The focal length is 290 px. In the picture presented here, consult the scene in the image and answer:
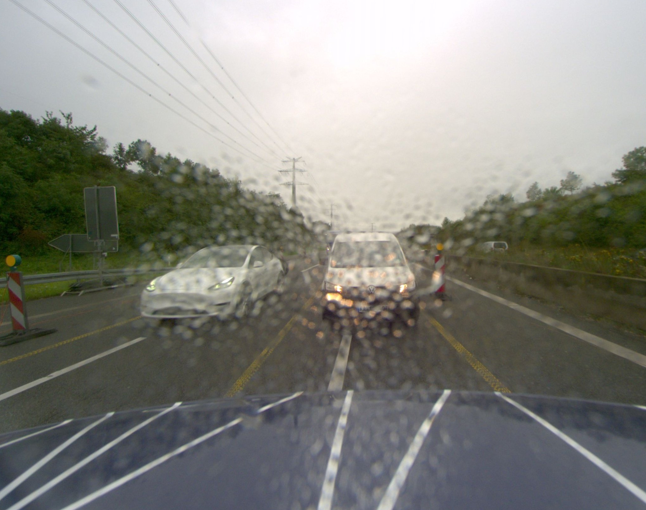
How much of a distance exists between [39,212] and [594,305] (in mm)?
36231

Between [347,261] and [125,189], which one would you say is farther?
[125,189]

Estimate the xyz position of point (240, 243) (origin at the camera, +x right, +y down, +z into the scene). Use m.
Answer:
(-11.54, -1.65, 42.73)

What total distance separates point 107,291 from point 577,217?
63972 millimetres

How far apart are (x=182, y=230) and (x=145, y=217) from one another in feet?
13.7

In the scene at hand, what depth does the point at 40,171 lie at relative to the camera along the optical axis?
3123 centimetres

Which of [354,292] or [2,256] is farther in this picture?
[2,256]

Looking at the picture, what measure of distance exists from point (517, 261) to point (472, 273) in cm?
255

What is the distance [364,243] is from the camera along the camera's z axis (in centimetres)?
636

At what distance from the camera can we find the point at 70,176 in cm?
3352

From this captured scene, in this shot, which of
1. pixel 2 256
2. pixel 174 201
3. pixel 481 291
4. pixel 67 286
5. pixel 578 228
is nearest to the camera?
pixel 481 291

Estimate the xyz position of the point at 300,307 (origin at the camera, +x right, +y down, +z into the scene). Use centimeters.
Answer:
(-56, 140, 794)

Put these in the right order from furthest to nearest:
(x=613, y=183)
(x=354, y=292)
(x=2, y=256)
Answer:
(x=613, y=183) → (x=2, y=256) → (x=354, y=292)

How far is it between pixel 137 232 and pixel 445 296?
3179 centimetres

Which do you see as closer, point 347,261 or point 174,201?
point 347,261

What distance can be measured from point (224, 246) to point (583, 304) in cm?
3902

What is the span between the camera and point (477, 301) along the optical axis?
24.6ft

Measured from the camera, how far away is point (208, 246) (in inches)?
1440

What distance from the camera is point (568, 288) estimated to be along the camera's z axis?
581 centimetres

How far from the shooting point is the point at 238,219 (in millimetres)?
48378

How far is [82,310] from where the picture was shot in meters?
8.86

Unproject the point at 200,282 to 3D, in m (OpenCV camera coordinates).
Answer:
(-2.46, 0.55, 6.16)

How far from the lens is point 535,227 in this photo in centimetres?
5067
